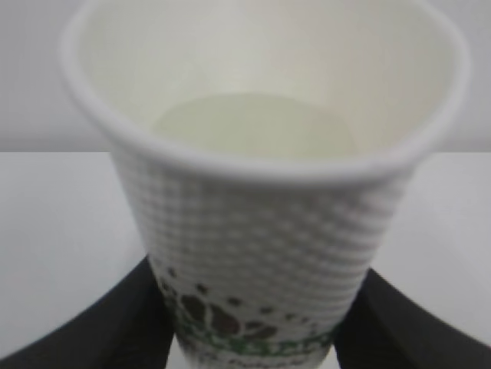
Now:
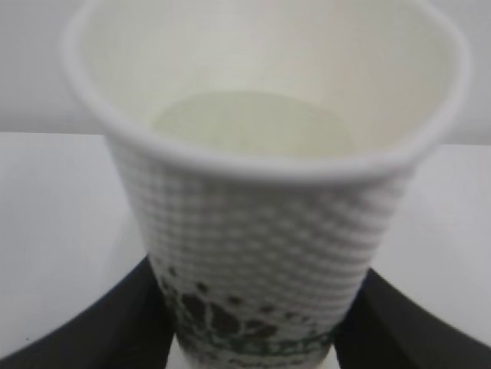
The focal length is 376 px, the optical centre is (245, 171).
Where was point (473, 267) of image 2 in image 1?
[438, 263]
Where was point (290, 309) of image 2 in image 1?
moved
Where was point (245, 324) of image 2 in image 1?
moved
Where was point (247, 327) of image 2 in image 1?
moved
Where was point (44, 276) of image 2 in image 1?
[78, 277]
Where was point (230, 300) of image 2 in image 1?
moved
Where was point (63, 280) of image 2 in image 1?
[94, 281]
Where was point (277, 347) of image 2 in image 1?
moved
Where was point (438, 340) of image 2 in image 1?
on the gripper
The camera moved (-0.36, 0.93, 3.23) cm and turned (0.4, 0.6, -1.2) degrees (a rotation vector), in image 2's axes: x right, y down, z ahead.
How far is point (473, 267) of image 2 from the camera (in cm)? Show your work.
Same point in image 1: (438, 263)
Lens distortion: small
With the camera's turn undone = (438, 263) rotated by (-0.4, -0.6, 1.2) degrees = (431, 269)
Disparity in x = 431 - 473 = -42 px
Pixels from centre = 431 - 245 = 186 px
Depth = (focal length * move right - pixels from centre * move ahead) / disparity = (376 * (-0.36) - 186 * 3.23) / (-42) = (-135.36 - 600.78) / (-42) = -736.14 / (-42) = 17.5 cm
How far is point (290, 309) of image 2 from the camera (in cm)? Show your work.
Same point in image 1: it moved, so can't triangulate
Depth ~ 7.7 cm
